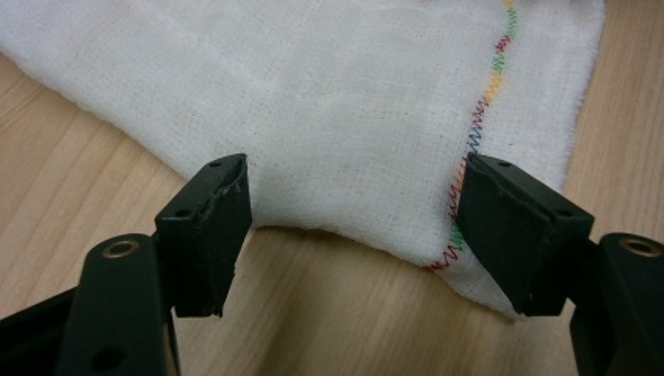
Prompt: what depth is the spot at pixel x=82, y=96 at
Response: 124mm

Prompt: Quick one: depth of the cloth at x=337, y=101?
Response: 109mm

Prompt: Depth-wise, which is further back, the spot at pixel x=396, y=107 or the spot at pixel x=520, y=234?
Response: The spot at pixel x=396, y=107

Prompt: What is the distance between the spot at pixel x=140, y=97 and the spot at pixel x=82, y=96, measured point to point?
Response: 30mm

